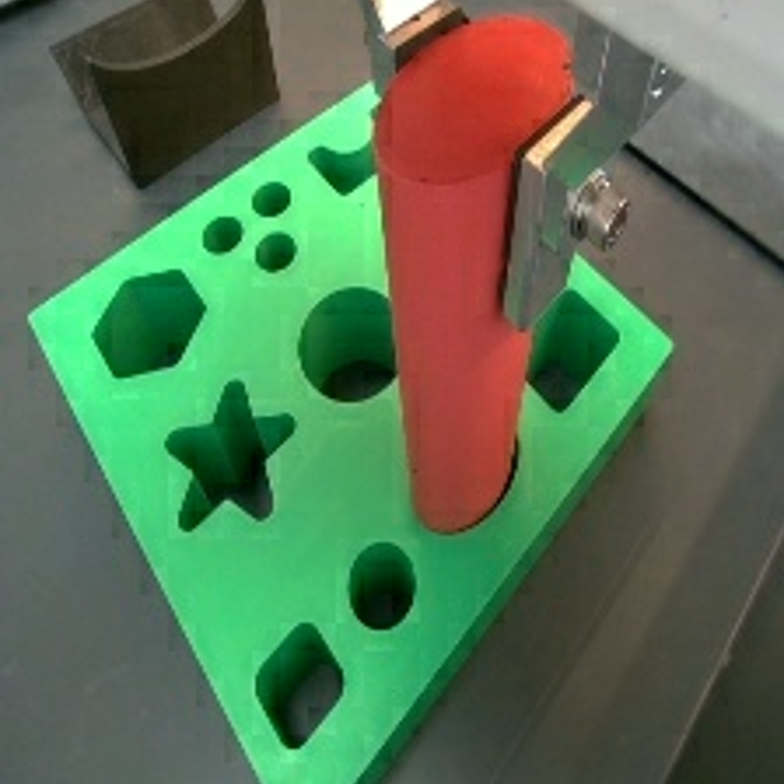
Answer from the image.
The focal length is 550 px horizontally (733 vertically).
Operator: Ignore everything else; how wide is the dark notched block near (159,78)?
Robot: 5.6 inches
Operator: What's the depth to the dark notched block near (159,78)?
Robot: 14.0 inches
